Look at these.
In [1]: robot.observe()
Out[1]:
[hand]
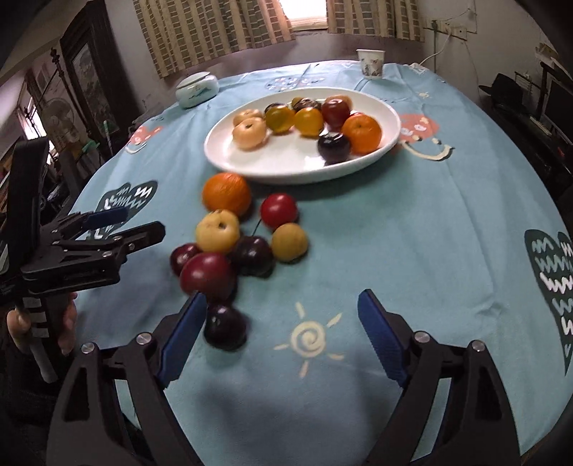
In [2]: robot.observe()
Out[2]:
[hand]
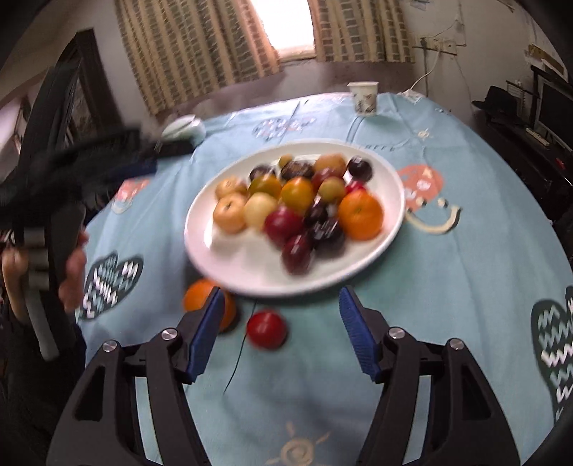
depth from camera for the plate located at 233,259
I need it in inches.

Estimated at 9.0 inches.

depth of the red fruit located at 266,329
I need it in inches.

It's about 5.9 inches away.

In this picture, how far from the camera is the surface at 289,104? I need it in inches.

Roughly 23.6 inches.

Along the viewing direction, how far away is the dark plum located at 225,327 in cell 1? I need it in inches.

Its depth is about 4.9 inches.

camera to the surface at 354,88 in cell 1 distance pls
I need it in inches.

Estimated at 15.0 inches.

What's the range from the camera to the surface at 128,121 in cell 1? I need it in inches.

Roughly 47.4 inches.

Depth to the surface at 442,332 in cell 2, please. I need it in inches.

Depth: 5.0 inches.

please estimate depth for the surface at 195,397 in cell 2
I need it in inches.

5.3 inches or so.

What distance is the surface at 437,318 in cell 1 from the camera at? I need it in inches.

Roughly 4.4 inches from the viewpoint.

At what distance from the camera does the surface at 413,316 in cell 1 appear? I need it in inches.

It's 4.7 inches away.

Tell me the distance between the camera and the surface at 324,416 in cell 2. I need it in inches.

Approximately 4.5 inches.

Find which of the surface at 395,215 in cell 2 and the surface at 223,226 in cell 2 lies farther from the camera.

The surface at 223,226 in cell 2.

